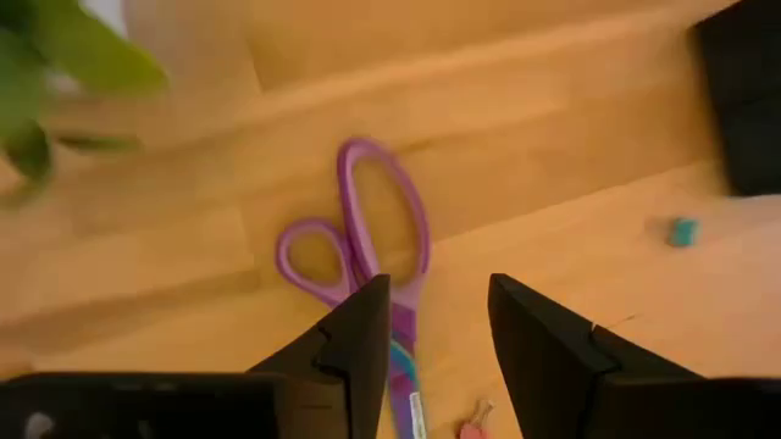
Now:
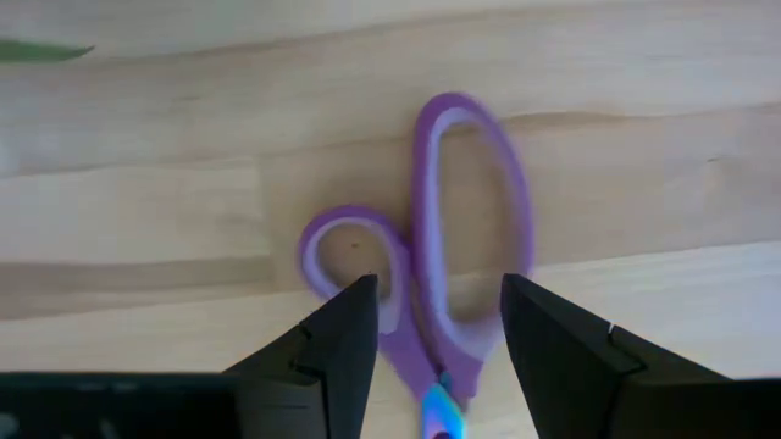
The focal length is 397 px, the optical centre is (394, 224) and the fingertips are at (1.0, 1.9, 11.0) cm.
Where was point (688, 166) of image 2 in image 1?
[518, 159]
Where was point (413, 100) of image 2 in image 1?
[331, 147]
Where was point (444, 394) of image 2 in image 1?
[400, 347]
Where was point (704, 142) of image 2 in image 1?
[523, 143]
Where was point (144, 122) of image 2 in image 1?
[162, 192]
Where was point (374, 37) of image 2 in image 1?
[301, 114]
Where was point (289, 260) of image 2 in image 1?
[270, 264]
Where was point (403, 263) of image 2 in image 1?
[345, 251]
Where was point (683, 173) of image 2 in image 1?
[516, 164]
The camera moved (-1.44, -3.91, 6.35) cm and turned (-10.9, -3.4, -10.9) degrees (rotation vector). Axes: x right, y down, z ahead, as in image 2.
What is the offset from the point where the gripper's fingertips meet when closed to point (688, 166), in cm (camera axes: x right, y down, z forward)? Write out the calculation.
In image 1: (518, 159)
Lens distortion: small
With the camera's turn undone = (518, 159) rotated by (10.9, 3.4, 10.9) degrees = (569, 105)
Parallax in x = 569 - 688 = -119 px
Pixels from centre = 569 - 394 = 175 px
Depth = (focal length * move right - pixels from centre * move ahead) / parallax = (397 * (-1.44) - 175 * 6.35) / (-119) = (-571.68 - 1111.25) / (-119) = -1682.93 / (-119) = 14.1 cm
Right of the camera: about 10.6 cm
Down from the camera: about -2.1 cm
Offset = (right, down, depth) - fingertips = (10.6, -2.1, 14.1) - (1.0, 1.9, 11.0) = (9.6, -4.0, 3.1) cm
Would closing now pinch that exact spot? no
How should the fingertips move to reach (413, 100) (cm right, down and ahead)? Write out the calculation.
In image 1: (331, 147)
Lens distortion: small
With the camera's turn undone = (331, 147) rotated by (10.9, 3.4, 10.9) degrees = (376, 57)
Parallax in y = 57 - 100 = -43 px
Pixels from centre = 57 - 224 = -167 px
Depth = (focal length * move down - pixels from centre * move ahead) / parallax = (397 * (-3.91) - (-167) * 6.35) / (-43) = (-1552.27 - (-1060.45)) / (-43) = -491.82 / (-43) = 11.4 cm
Right of the camera = (x - centre x) * depth / focal length = (413 - 394) * 11.4 / 397 = 0.5 cm
Down from the camera = (y - centre y) * depth / focal length = (100 - 224) * 11.4 / 397 = -3.6 cm
Offset = (right, down, depth) - fingertips = (0.5, -3.6, 11.4) - (1.0, 1.9, 11.0) = (-0.5, -5.5, 0.4) cm
Would closing now pinch that exact spot? no
